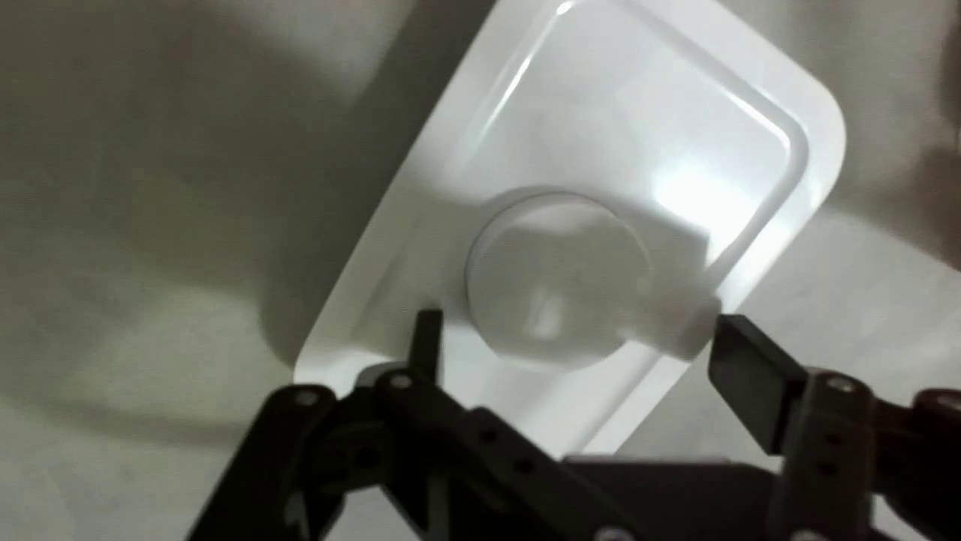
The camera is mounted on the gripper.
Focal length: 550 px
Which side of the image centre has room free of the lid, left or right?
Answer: left
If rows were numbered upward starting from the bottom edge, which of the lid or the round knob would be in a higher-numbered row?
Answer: the lid
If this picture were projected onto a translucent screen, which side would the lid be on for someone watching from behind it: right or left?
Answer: left
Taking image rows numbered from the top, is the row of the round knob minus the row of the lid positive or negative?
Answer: positive
